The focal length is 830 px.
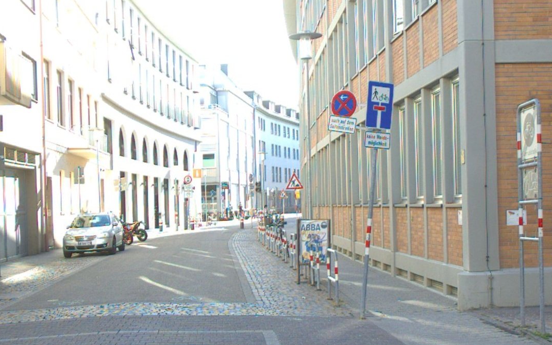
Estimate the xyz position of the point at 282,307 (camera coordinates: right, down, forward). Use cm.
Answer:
(9, 201, 1294)

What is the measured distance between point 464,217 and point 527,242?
233cm

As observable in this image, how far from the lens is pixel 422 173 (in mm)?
15835

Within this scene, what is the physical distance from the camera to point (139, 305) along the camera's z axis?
13.0 meters

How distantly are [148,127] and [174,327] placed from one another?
178 feet

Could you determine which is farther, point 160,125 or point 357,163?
point 160,125

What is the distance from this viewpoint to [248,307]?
1285 cm

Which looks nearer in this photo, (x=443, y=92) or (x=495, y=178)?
(x=495, y=178)

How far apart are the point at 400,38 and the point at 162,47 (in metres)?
56.0

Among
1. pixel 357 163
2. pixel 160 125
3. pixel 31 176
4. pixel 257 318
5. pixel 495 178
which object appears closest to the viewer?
pixel 257 318

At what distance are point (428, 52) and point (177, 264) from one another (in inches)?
402

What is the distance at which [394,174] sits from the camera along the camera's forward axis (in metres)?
17.2

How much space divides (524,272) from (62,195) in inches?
1068

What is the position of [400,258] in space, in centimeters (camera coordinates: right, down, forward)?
(254, 167, 1698)

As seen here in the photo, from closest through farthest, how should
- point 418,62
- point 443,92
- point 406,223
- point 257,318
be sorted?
point 257,318, point 443,92, point 418,62, point 406,223

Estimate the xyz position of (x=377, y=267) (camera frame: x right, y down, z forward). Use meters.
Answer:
(2.36, 2.11, 19.26)

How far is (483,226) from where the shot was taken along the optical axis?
12.1 metres

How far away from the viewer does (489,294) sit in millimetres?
11937

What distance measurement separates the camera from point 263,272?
19.5 meters

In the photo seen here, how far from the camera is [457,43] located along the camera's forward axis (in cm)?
1283

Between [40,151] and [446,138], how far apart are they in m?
20.7

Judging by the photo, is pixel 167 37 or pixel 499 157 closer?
pixel 499 157

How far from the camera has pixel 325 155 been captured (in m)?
30.0
